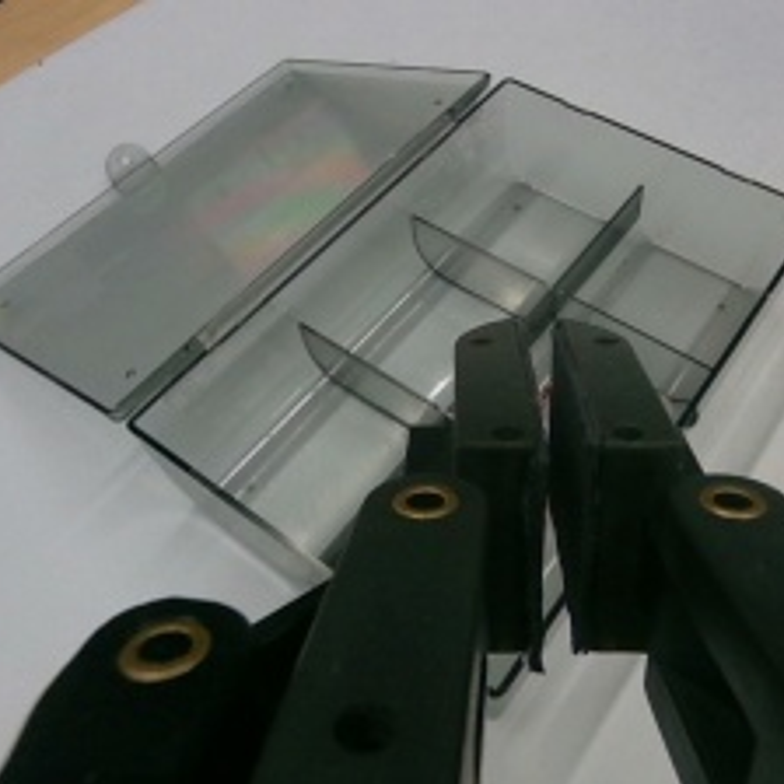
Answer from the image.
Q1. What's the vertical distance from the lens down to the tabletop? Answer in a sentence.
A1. It's 21.9 cm up.

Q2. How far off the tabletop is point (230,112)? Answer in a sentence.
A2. It's 0.0 cm up.

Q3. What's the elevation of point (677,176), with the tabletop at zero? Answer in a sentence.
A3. Its height is 3.6 cm.

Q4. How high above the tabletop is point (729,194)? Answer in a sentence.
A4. Its height is 3.9 cm.

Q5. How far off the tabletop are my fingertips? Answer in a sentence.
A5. I'd estimate 12.9 cm.

